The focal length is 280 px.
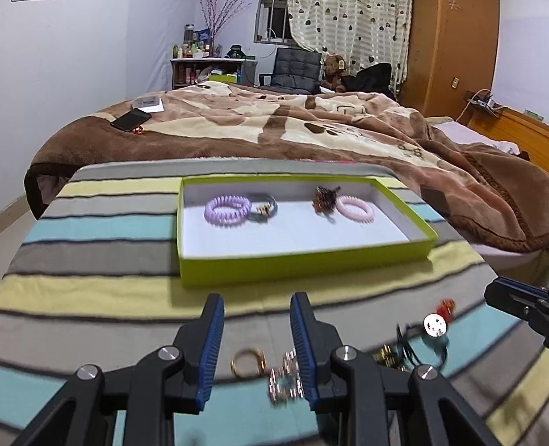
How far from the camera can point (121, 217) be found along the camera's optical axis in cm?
28.6

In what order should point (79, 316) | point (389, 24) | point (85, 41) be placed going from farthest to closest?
1. point (389, 24)
2. point (85, 41)
3. point (79, 316)

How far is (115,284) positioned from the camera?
0.20m

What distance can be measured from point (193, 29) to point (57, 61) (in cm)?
172.4

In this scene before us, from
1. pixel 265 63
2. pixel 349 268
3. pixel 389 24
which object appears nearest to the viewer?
pixel 349 268

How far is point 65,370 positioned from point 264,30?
3.01 m

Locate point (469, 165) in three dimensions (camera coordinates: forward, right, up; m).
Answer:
(0.834, 0.743, 0.220)

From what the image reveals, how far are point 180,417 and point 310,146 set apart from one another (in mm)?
746

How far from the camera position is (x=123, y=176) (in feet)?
1.22

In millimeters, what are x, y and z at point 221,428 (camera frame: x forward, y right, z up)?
(127, -29, -121)

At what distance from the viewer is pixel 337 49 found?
222.1 cm

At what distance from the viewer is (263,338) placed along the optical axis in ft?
0.62

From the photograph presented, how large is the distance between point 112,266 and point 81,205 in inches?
5.48

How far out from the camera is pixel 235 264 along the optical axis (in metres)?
0.21

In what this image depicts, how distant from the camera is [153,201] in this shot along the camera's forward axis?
0.32 metres

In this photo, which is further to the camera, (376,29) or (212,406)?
(376,29)

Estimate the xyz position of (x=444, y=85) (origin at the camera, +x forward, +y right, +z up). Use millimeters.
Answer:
(1536, 1251, 1001)

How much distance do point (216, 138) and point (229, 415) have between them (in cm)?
72.5

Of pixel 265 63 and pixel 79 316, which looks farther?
pixel 265 63

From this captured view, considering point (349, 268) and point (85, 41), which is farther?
point (85, 41)

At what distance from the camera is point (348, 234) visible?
1.023 feet

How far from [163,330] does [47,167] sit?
0.73m

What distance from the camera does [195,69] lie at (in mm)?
2315
